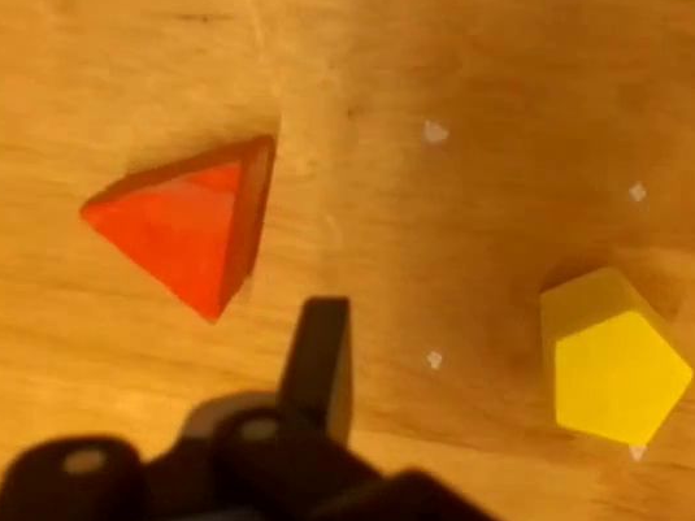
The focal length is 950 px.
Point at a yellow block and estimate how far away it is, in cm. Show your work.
Location: (617, 372)
Edges: (598, 270), (634, 445)
Apparent size = sqrt((634 - 598)**2 + (445 - 270)**2) = 179 px
True size ~ 5.4 cm
Depth = focal length * true size / apparent size = 950 * 5.4 / 179 = 28.7 cm
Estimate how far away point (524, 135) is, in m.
0.30
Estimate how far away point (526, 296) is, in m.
0.31
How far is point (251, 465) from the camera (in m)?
0.11
